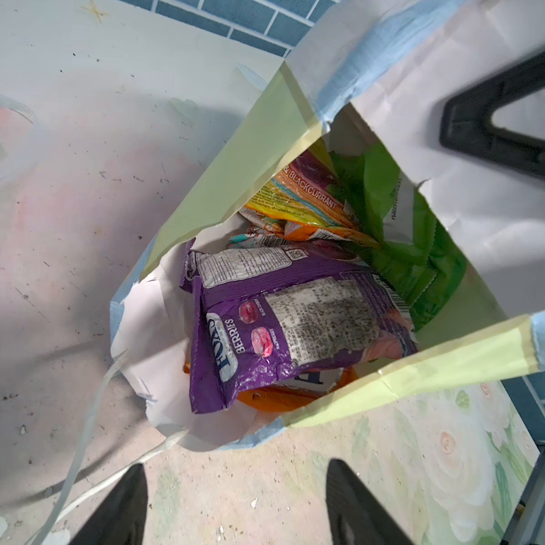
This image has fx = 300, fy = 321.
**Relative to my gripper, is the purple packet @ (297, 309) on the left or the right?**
Right.

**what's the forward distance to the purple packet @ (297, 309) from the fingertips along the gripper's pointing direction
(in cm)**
9.0 centimetres.

